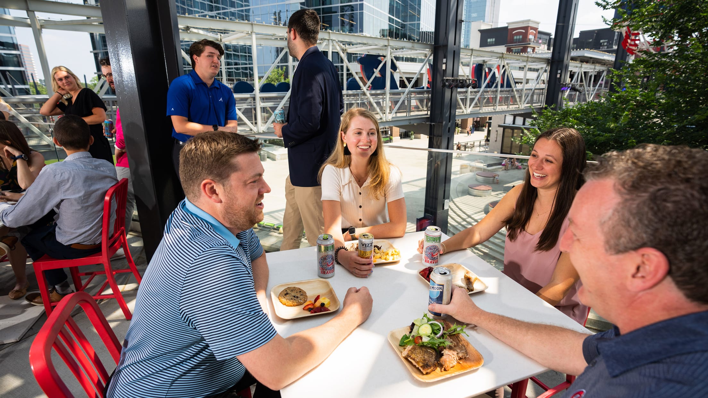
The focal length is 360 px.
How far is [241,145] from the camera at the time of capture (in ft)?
3.84

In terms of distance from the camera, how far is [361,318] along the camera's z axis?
1301 millimetres

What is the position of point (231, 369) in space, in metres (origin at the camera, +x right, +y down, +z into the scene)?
(-0.42, 0.59, 1.23)

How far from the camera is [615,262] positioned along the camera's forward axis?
2.20 ft

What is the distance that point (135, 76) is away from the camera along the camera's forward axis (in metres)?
2.77

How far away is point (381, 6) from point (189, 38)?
2428 centimetres

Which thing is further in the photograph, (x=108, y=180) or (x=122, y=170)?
(x=122, y=170)

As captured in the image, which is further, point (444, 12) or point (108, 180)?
point (444, 12)

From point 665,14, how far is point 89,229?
10.5 m

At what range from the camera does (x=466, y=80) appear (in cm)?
857

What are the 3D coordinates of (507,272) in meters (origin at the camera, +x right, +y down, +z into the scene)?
(0.86, 0.41, 2.03)

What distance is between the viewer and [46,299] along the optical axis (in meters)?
2.36

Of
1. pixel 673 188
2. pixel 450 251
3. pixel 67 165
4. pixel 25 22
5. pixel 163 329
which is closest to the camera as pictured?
pixel 673 188

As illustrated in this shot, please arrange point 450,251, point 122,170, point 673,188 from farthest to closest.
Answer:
point 122,170
point 450,251
point 673,188

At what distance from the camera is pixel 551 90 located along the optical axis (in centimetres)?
1573

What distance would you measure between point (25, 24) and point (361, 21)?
77.3 feet

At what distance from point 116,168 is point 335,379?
3.67 m

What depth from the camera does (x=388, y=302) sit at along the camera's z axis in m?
1.46

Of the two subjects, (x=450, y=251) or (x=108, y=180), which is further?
(x=108, y=180)

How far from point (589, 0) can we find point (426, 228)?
457 inches

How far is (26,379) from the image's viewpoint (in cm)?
209

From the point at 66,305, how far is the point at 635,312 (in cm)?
153

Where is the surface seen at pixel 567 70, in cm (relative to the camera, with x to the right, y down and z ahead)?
(925, -560, 1562)
